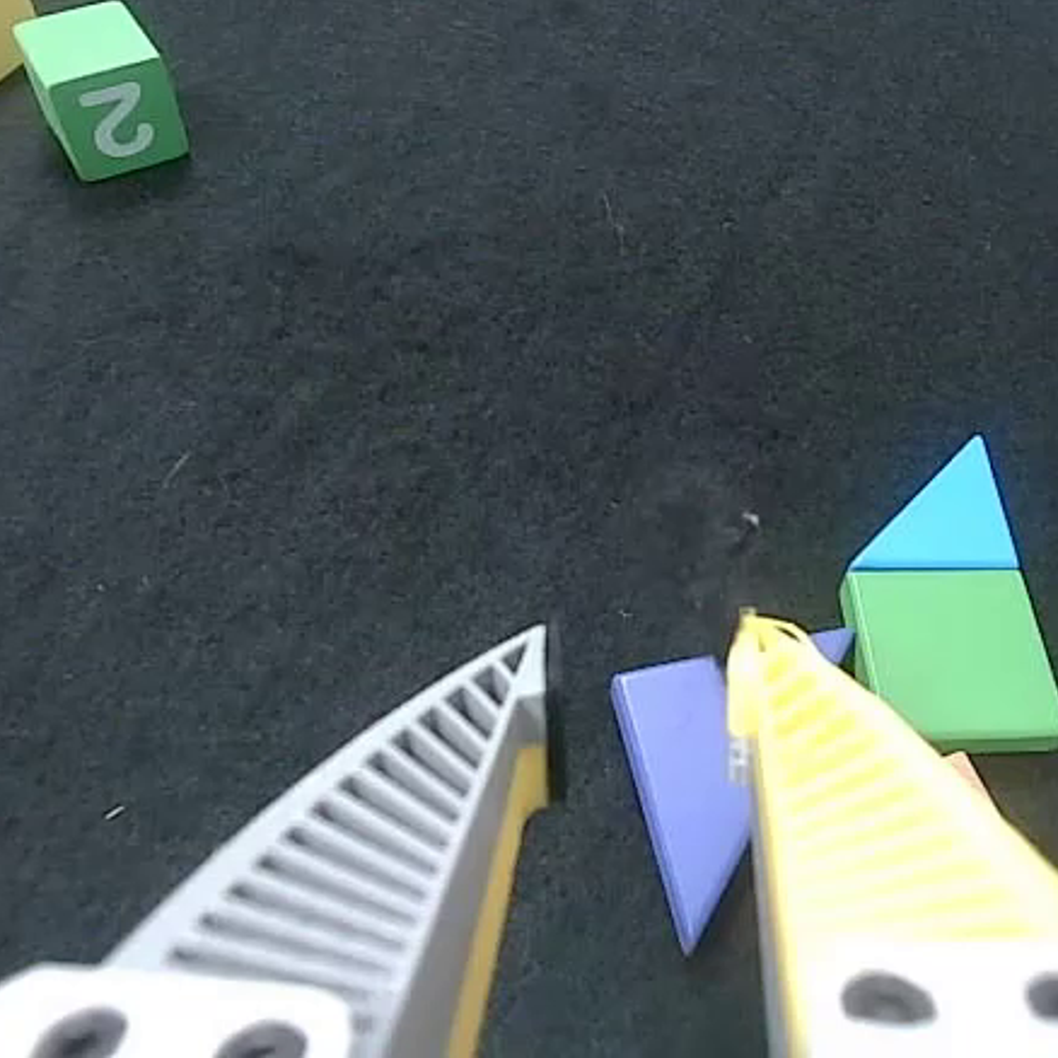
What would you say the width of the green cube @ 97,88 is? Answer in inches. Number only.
1.2
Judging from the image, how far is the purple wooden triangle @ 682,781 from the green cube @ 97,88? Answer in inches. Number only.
8.1
